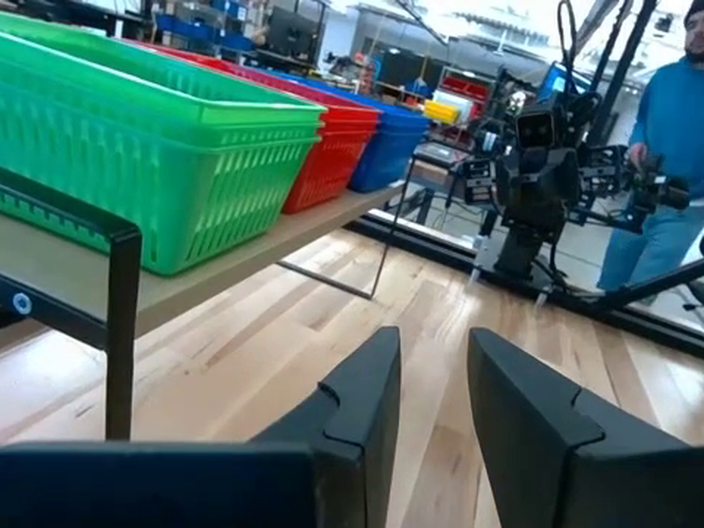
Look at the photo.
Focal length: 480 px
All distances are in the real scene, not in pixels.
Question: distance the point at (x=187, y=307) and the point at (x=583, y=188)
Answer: Approximately 52cm

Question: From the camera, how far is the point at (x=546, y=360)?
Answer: Approximately 54cm

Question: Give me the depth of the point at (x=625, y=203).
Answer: Approximately 52cm

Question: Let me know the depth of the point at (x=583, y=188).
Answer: Approximately 56cm

